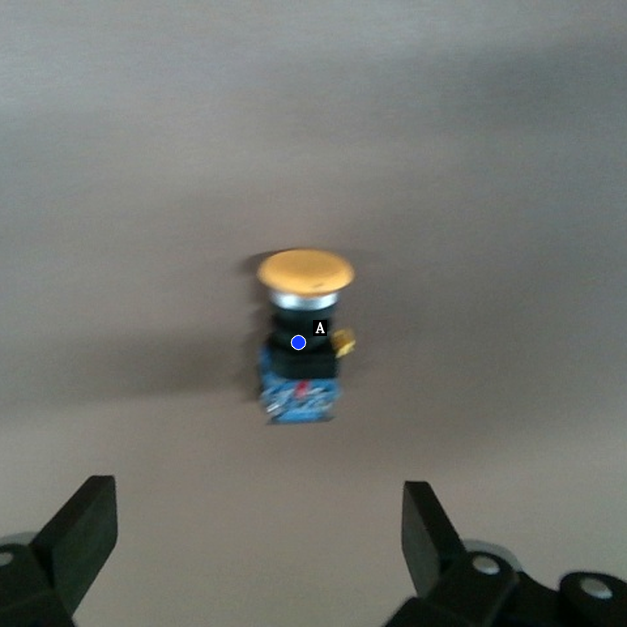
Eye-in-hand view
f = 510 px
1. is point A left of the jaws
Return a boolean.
false
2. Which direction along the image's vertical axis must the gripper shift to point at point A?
Shift up, then it points at point A.
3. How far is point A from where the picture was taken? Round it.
It's 9 in away.
